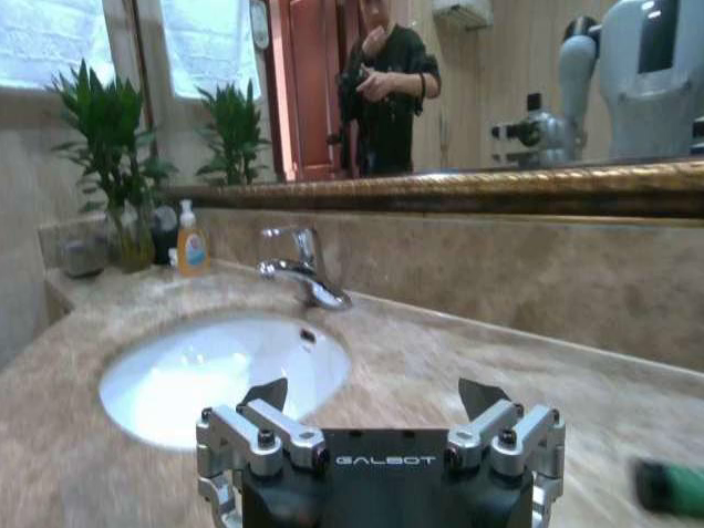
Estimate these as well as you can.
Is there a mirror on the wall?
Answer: Yes, there is.
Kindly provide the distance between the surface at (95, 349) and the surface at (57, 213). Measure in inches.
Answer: roughly 39.4 inches
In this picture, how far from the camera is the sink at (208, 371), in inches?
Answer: Maybe 23.3 inches.
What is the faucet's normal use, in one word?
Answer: Washing
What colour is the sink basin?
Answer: The sink basin is white.
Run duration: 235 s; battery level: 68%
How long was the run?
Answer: The run lasted 235 s.
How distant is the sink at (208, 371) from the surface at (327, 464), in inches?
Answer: That's roughly 20.7 inches.
